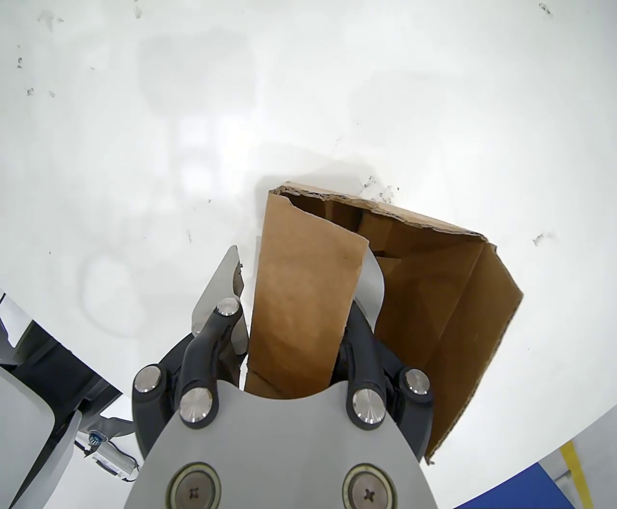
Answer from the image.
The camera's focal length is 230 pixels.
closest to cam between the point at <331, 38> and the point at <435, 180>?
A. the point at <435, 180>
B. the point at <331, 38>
B

